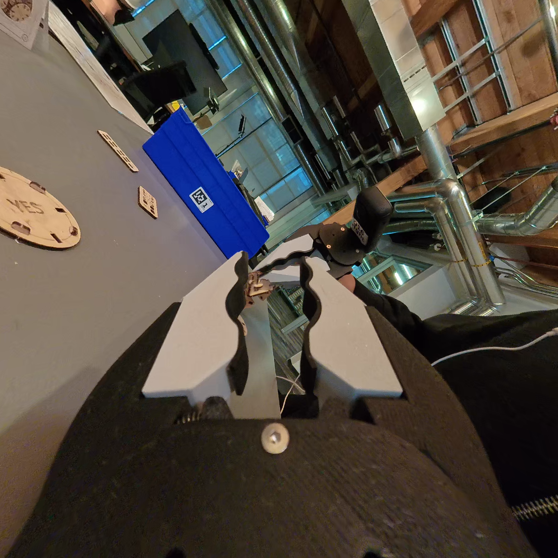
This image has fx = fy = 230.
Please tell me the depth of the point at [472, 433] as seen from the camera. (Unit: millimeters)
Looks like 56 mm.
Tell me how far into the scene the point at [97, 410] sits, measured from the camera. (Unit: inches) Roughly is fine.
The camera is 2 in from the point at [97, 410].
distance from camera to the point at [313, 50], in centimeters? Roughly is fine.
Estimated at 387 cm.
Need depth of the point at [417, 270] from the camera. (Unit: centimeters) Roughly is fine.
Approximately 382 cm.
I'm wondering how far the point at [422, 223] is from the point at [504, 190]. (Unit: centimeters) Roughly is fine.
They're about 84 cm apart.
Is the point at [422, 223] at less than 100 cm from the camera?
no
